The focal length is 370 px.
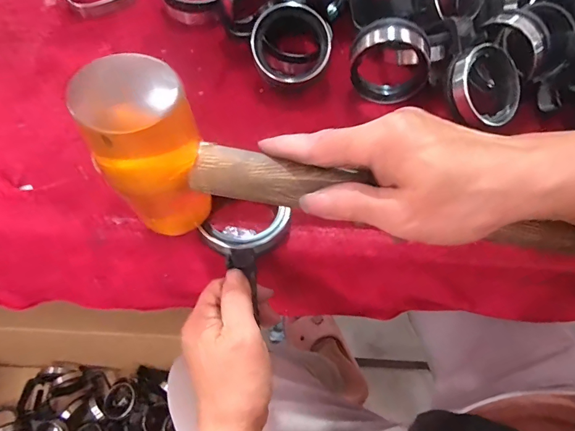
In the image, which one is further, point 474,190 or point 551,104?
point 551,104

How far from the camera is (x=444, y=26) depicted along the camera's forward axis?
341 millimetres

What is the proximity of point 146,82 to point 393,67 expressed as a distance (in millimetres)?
272

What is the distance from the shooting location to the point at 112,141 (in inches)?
6.68

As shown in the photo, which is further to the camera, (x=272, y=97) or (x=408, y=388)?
(x=408, y=388)

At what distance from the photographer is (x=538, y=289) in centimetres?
31.9

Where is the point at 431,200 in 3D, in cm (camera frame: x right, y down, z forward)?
(6.7, -0.7, 16.6)

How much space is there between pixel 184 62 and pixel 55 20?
0.149 m

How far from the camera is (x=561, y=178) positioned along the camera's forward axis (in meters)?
0.156

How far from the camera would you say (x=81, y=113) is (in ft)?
0.552

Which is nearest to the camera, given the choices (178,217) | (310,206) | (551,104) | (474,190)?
(474,190)

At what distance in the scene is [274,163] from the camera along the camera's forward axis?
0.210 m

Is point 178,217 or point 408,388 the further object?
point 408,388

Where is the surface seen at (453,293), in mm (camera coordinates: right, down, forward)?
(164, 77, 347)

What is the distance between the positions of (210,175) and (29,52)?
11.79 inches

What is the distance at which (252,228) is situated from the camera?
288 millimetres

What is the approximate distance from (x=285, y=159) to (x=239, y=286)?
0.303 ft

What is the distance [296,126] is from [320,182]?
151 millimetres

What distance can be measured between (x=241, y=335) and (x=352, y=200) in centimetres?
10.5

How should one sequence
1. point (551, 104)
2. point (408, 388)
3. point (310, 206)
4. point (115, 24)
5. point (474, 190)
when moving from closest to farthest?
point (474, 190) < point (310, 206) < point (551, 104) < point (115, 24) < point (408, 388)

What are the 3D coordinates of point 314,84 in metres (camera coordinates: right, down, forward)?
(0.028, -0.126, 0.364)

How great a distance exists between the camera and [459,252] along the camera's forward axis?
28.4cm

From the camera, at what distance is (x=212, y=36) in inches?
15.87
